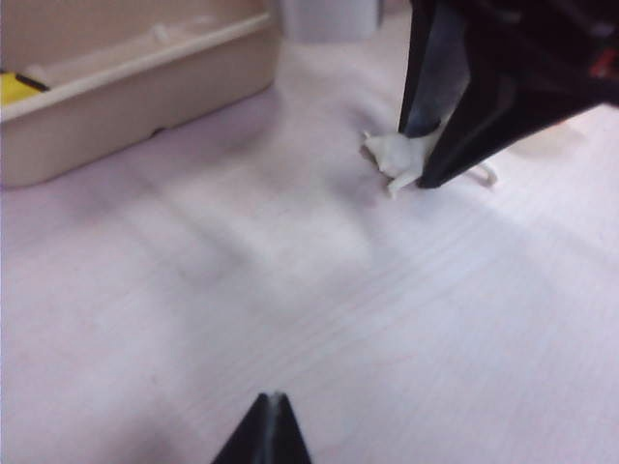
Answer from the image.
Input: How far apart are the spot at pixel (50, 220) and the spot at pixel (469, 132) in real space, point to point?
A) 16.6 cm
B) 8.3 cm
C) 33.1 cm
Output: A
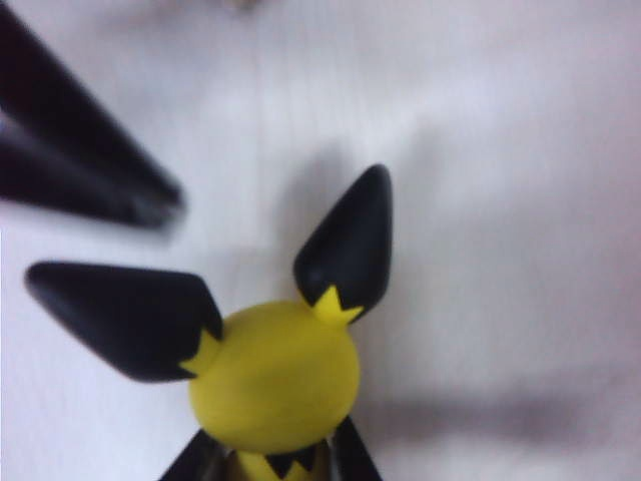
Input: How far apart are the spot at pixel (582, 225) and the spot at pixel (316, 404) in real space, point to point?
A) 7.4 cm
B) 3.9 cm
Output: A
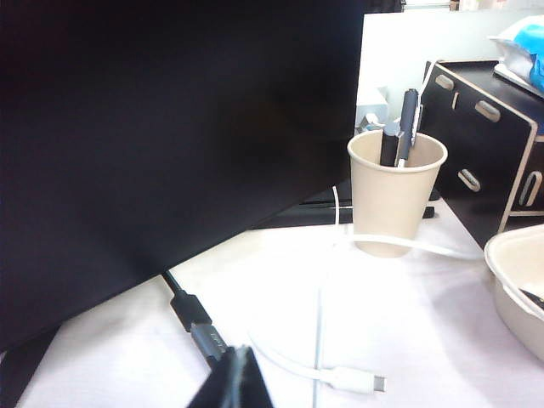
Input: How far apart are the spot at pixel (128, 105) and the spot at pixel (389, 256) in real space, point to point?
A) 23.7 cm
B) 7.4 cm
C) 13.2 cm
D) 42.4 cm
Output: A
